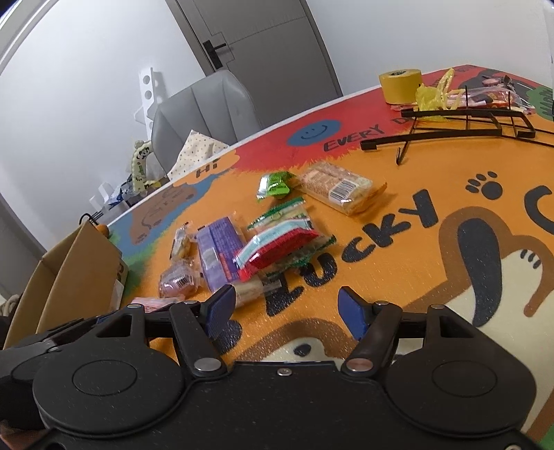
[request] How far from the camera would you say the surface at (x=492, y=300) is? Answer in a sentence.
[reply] Relative to the camera, the surface at (x=492, y=300) sits at a depth of 12.7cm.
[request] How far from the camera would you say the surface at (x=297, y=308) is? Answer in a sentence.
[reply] Relative to the camera, the surface at (x=297, y=308) sits at a depth of 19.1cm.
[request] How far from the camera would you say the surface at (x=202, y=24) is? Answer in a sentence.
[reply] Relative to the camera, the surface at (x=202, y=24) sits at a depth of 130.3cm.
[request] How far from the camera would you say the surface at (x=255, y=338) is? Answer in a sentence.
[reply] Relative to the camera, the surface at (x=255, y=338) sits at a depth of 18.6cm.
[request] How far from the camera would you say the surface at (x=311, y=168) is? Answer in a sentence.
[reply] Relative to the camera, the surface at (x=311, y=168) sits at a depth of 27.8cm.
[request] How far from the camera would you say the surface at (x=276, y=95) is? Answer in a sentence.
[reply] Relative to the camera, the surface at (x=276, y=95) sits at a depth of 174.6cm.
